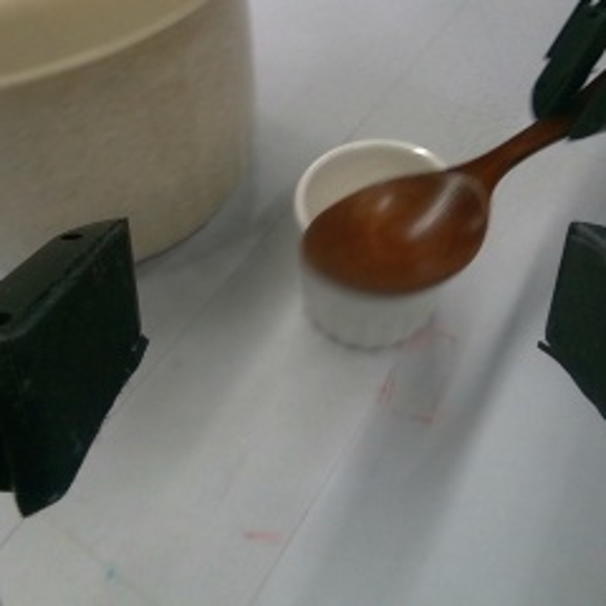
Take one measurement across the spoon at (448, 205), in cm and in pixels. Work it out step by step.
Physical size ≈ 3.3 cm
Opposite edges: (436, 173), (470, 260)
Apparent size = sqrt((470 - 436)^2 + (260 - 173)^2) = 93 px
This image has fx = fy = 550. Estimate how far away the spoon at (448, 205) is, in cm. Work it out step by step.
Depth = focal length * physical size / apparent size = 550 * 3.3 / 93 = 19.5 cm
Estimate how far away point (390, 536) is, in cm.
20.8
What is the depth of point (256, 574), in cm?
20.2
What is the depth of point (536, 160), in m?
0.307
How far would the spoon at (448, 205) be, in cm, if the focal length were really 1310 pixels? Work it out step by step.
Depth = focal length * physical size / apparent size = 1310 * 3.3 / 93 = 46.5 cm
